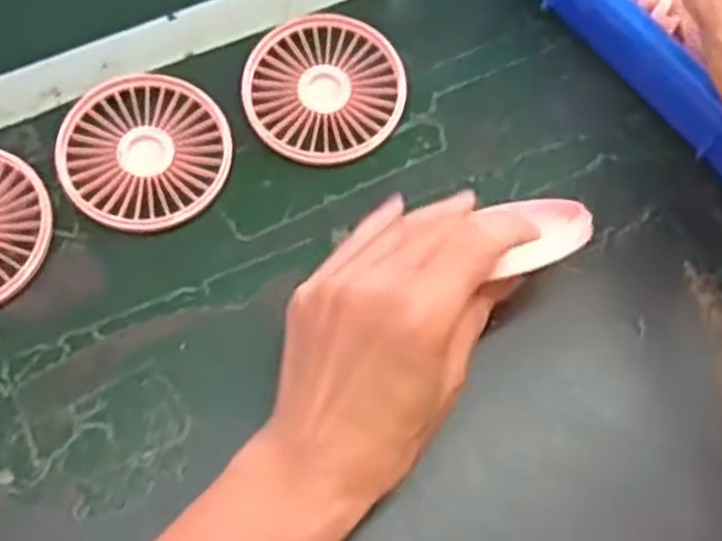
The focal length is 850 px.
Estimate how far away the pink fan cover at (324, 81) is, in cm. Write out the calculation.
Edges: (240, 90), (408, 90)
True span ~ 9.3 cm
Span in pixels = 408 - 240 = 168 px
Depth = focal length * true span / span in pixels = 850 * 9.3 / 168 = 47.1 cm
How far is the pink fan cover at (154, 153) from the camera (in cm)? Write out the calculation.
Edges: (54, 153), (233, 153)
True span ~ 9.6 cm
Span in pixels = 233 - 54 = 179 px
Depth = focal length * true span / span in pixels = 850 * 9.6 / 179 = 45.6 cm
